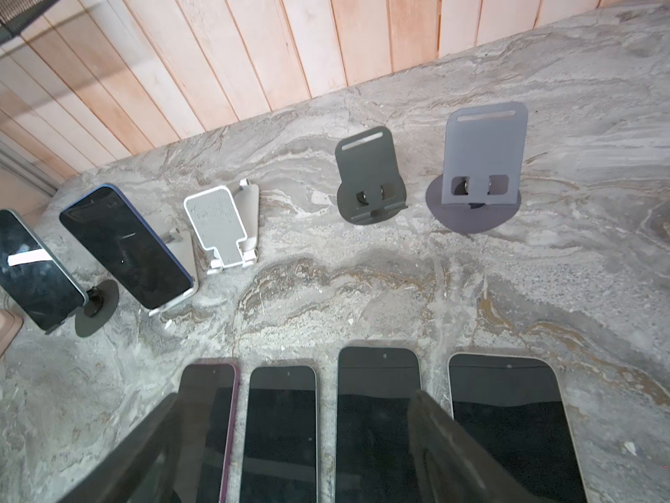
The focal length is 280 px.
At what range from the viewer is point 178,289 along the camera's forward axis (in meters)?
0.33

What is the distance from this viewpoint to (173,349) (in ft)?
1.06

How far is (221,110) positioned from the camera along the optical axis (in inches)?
19.87

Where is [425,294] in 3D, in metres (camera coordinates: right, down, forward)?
(0.085, 0.039, 0.289)

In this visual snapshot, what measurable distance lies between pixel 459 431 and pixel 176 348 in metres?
0.34

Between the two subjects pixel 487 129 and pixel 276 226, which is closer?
pixel 487 129

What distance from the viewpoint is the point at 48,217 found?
555 mm

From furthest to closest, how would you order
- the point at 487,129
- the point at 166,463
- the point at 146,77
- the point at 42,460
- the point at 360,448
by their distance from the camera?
the point at 146,77 → the point at 42,460 → the point at 487,129 → the point at 360,448 → the point at 166,463

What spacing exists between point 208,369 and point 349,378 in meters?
0.15

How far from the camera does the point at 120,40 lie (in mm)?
400

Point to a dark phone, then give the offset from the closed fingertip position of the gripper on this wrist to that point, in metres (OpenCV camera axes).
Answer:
[24,267], offset (-0.379, -0.029, 0.210)

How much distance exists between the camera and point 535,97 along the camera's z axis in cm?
36.9

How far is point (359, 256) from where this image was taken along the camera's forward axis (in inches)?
12.81

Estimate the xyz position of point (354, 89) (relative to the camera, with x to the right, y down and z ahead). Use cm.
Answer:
(2.9, -25.1, 47.0)

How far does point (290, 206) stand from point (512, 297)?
0.26 meters

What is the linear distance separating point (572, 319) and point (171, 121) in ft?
2.12

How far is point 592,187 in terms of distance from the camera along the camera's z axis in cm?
30.2

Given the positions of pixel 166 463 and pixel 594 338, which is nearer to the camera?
pixel 166 463
